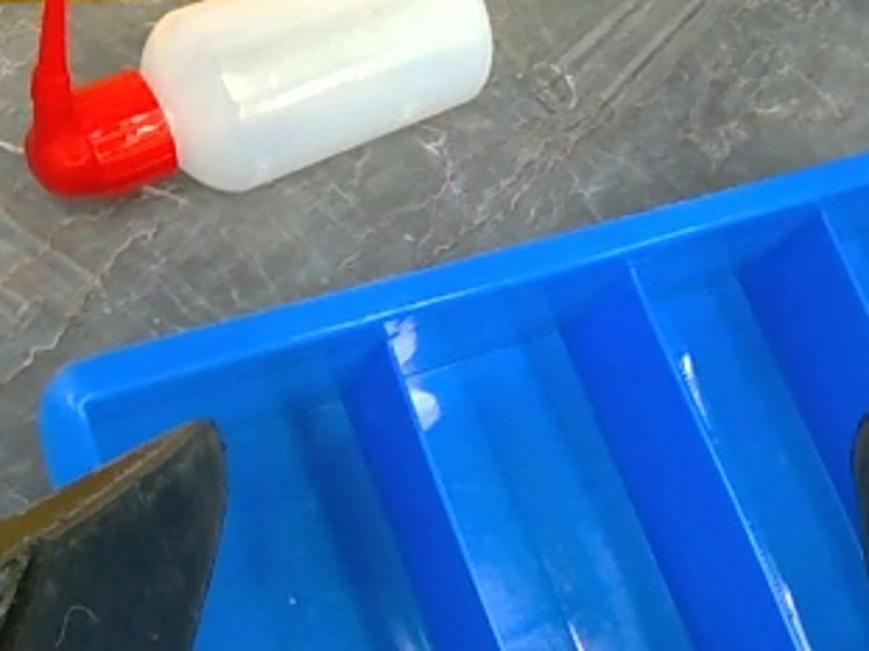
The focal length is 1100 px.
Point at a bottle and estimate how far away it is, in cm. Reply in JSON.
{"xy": [269, 79], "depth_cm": 33.2}
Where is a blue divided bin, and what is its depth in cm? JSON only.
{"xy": [655, 613], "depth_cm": 36.5}
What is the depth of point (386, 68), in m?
0.352
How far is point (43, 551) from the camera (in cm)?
9.7
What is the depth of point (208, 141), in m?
0.327
